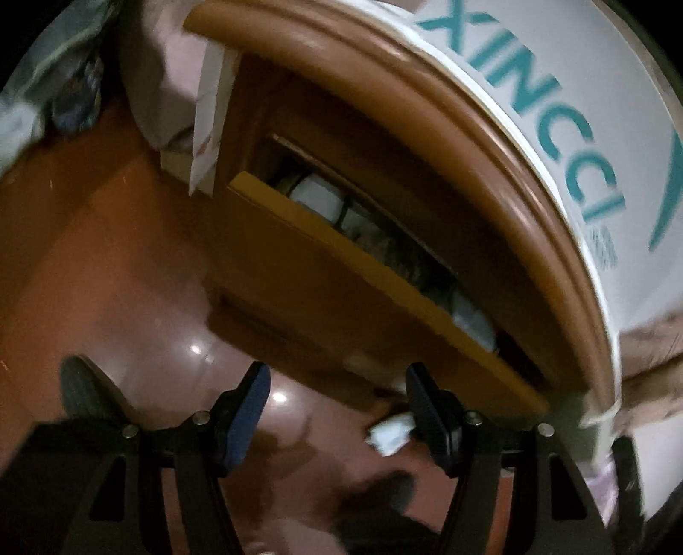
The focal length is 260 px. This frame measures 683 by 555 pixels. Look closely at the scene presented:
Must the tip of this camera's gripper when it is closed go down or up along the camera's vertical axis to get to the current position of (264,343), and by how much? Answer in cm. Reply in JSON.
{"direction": "down", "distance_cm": 5.3}

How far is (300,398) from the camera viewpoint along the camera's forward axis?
43.5cm

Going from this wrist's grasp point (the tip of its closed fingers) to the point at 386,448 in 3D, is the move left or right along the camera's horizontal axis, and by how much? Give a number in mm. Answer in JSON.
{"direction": "right", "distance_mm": 104}

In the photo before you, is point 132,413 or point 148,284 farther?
point 148,284

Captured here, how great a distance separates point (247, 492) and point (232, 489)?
2.9 centimetres

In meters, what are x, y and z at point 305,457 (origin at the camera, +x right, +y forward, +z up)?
(-0.056, 0.407, -0.296)

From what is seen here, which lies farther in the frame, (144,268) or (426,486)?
(426,486)

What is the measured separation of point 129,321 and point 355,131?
46.7 cm

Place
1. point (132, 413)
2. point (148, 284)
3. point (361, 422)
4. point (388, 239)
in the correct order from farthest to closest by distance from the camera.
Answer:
point (361, 422) > point (148, 284) > point (132, 413) > point (388, 239)

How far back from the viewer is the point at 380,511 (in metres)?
0.376

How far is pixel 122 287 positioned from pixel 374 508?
64.4 cm

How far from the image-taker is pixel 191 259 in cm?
44.0

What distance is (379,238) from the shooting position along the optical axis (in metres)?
0.194

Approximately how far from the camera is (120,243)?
0.379 m

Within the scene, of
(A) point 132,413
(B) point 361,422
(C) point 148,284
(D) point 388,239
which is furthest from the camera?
(B) point 361,422

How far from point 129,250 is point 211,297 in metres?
0.205

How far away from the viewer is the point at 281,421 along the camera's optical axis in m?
0.409

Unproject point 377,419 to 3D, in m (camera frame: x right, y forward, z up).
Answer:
(0.085, 0.494, -0.259)

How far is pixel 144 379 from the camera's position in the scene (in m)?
0.335

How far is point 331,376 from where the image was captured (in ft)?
1.551

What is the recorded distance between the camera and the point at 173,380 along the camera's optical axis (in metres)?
0.355

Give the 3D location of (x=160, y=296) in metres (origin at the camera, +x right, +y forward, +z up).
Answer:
(-0.318, 0.396, -0.006)

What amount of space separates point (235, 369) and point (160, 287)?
20.6cm

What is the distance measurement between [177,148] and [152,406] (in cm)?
47.0

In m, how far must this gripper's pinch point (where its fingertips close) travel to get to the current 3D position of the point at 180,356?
0.363

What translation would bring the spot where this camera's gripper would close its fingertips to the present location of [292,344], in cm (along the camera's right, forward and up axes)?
(-7.9, 32.8, -5.6)
